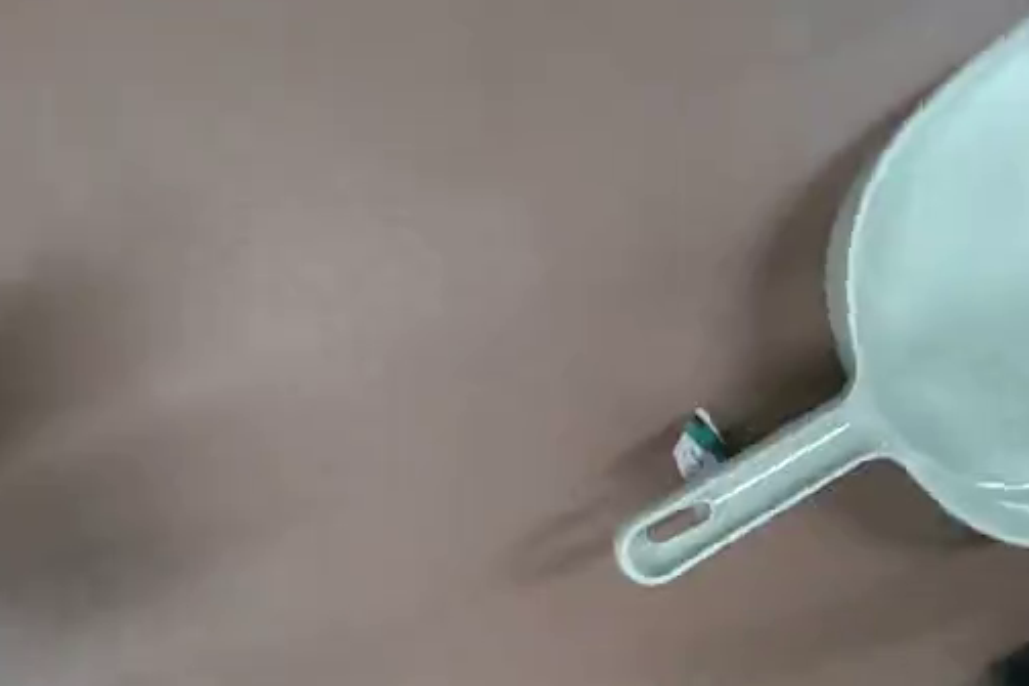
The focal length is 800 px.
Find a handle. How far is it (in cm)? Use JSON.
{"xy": [815, 449], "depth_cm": 37.0}
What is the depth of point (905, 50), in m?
0.367
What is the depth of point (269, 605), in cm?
47.2
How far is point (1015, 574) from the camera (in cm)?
42.1
